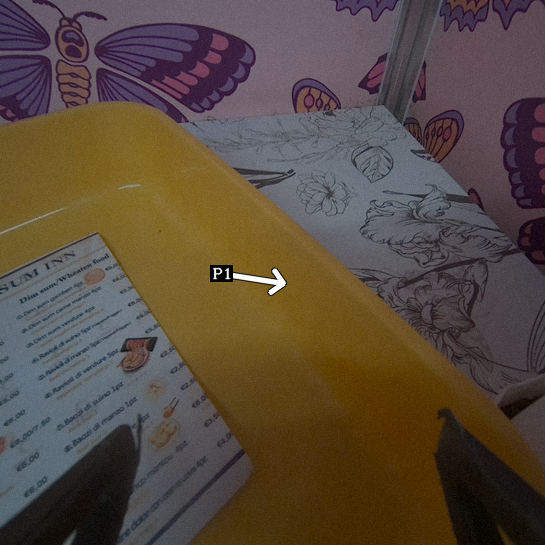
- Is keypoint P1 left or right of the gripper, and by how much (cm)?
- Left: 0.3 centimetres.
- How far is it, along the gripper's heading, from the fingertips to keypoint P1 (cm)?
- Approx. 9.8 centimetres.
